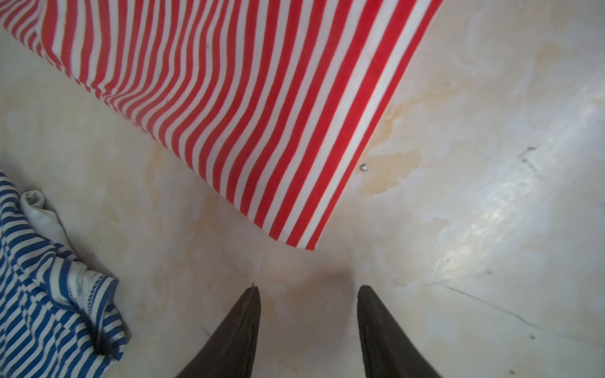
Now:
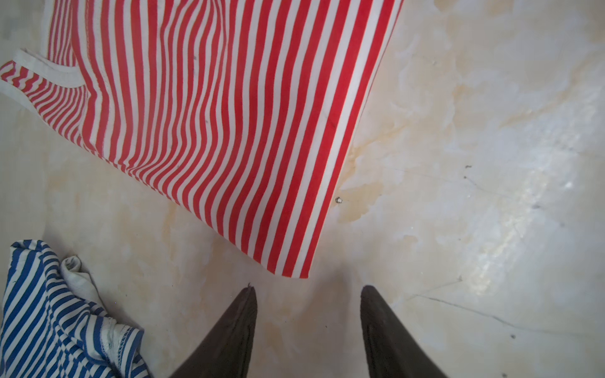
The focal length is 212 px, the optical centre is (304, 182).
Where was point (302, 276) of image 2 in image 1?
[309, 247]
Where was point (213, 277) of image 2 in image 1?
[202, 235]
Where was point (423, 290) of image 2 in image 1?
[443, 278]
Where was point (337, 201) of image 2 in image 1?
[362, 169]
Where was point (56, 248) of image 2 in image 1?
[15, 179]
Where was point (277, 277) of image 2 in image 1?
[279, 244]
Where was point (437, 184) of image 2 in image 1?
[488, 164]
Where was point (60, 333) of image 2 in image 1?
[19, 272]
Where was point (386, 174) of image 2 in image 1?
[428, 145]
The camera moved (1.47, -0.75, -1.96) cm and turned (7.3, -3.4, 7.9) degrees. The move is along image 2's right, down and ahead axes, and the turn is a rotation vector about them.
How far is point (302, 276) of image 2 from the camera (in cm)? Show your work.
In image 1: (309, 247)
Lens distortion: small, but non-square pixels can throw off triangulation
Estimated depth ≈ 12.7 cm
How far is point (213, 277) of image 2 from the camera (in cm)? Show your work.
In image 1: (202, 235)
Lens distortion: small
Corrected for the turn = (202, 235) rotated by (-7.3, 3.4, -7.9) degrees = (223, 276)
Parallax in x = 223 − 213 = 10 px
Pixels from centre = 223 − 304 = -81 px
Depth = (focal length × move right − pixels from centre × move ahead) / parallax = (212 × 1.47 − (-81) × (-1.96)) / 10 = (311.64 − 158.76) / 10 = 152.88 / 10 = 15.3 cm
